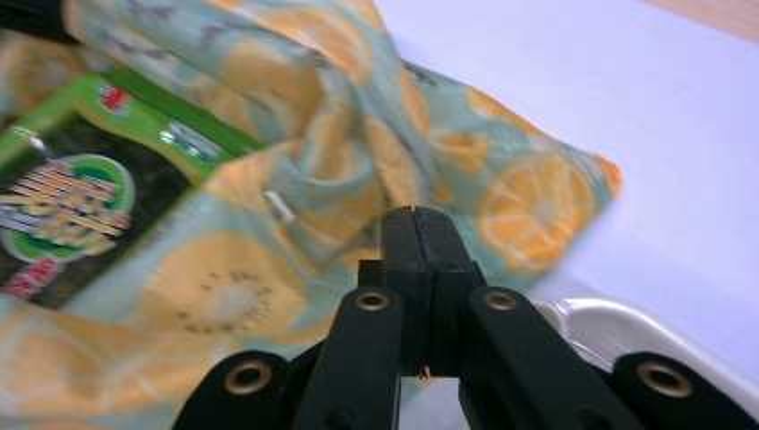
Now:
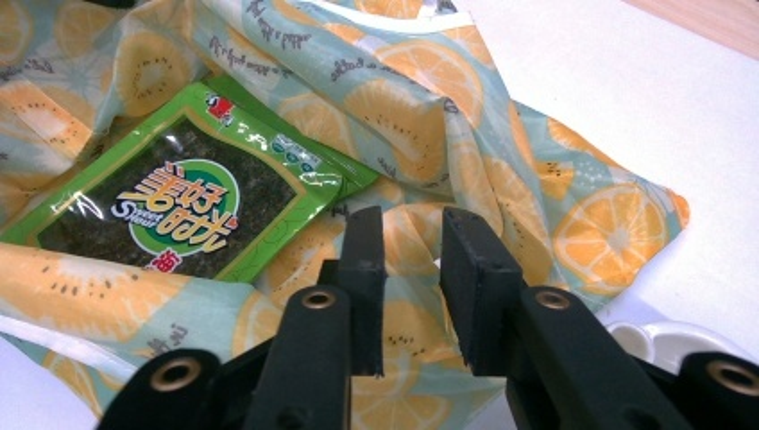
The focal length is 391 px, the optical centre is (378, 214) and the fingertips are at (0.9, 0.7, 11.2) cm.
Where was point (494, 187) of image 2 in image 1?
[370, 150]
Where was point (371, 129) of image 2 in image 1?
[253, 100]
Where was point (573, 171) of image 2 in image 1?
[487, 140]
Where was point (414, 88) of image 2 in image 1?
[282, 43]
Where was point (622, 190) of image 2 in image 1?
[543, 159]
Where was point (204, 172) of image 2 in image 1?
[93, 169]
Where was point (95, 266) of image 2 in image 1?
out of view
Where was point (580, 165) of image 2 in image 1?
[496, 134]
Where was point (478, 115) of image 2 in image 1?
[364, 79]
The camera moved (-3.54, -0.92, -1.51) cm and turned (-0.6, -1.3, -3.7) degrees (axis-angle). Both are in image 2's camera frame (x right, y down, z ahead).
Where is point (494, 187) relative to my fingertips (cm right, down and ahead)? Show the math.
Match in image 1: (370, 150)
Lens distortion: small
Without the rotation = (370, 150) rotated by (0.6, 1.3, 3.7) degrees = (383, 146)
Disparity in x = 383 - 494 = -111 px
Pixels from centre = 383 - 378 = 5 px
Depth = (focal length * move right - pixels from centre * move ahead) / disparity = (391 * (-3.54) - 5 * (-1.51)) / (-111) = (-1384.14 - (-7.55)) / (-111) = -1376.59 / (-111) = 12.4 cm
Right of the camera = (x - centre x) * depth / focal length = (494 - 378) * 12.4 / 391 = 3.7 cm
Down from the camera = (y - centre y) * depth / focal length = (187 - 214) * 12.4 / 391 = -0.9 cm
From the fingertips = (right, down, depth) - fingertips = (3.7, -0.9, 12.4) - (0.9, 0.7, 11.2) = (2.8, -1.6, 1.2) cm
Between the fingers? maybe
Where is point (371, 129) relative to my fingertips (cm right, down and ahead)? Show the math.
Match in image 1: (253, 100)
Lens distortion: small
Without the rotation = (253, 100) rotated by (0.6, 1.3, 3.7) degrees = (270, 89)
Disparity in x = 270 - 371 = -101 px
Pixels from centre = 270 - 378 = -108 px
Depth = (focal length * move right - pixels from centre * move ahead) / disparity = (391 * (-3.54) - (-108) * (-1.51)) / (-101) = (-1384.14 - 163.08) / (-101) = -1547.22 / (-101) = 15.3 cm
Right of the camera = (x - centre x) * depth / focal length = (371 - 378) * 15.3 / 391 = -0.3 cm
Down from the camera = (y - centre y) * depth / focal length = (129 - 214) * 15.3 / 391 = -3.3 cm
From the fingertips = (right, down, depth) - fingertips = (-0.3, -3.3, 15.3) - (0.9, 0.7, 11.2) = (-1.2, -4.0, 4.1) cm
Between the fingers? no
